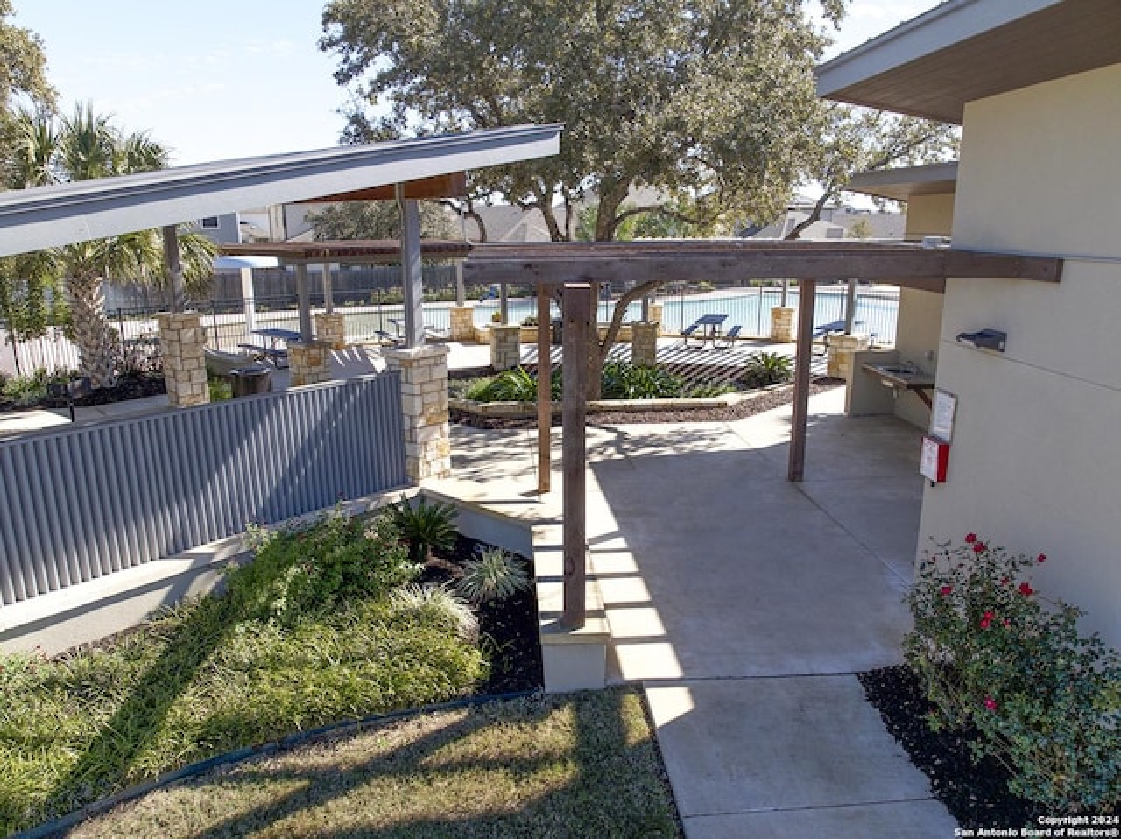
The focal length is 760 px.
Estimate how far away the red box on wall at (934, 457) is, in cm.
594.5
